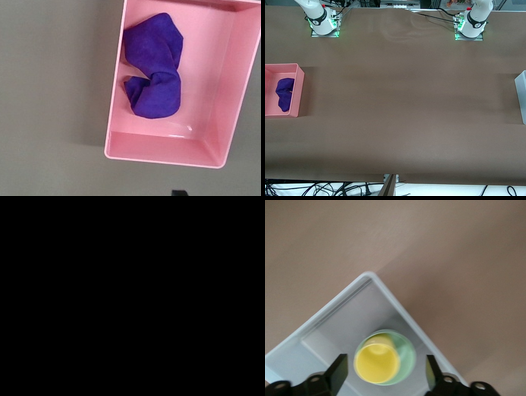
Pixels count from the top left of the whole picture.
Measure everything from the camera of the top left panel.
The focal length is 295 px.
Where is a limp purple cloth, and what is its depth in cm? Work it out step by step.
Pixel: (153, 65)
Edges: (152, 17), (155, 119)
Size in pixels = √((155 - 152)² + (119 - 17)²) = 102 px
True size ≈ 19.7 cm
Distance = focal length × true size / size in pixels = 295 × 19.7 / 102 = 57.0 cm
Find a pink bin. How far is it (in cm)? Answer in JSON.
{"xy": [242, 88], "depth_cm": 53.5}
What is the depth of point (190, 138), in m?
0.668
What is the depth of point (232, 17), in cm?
58.5
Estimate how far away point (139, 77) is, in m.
0.609
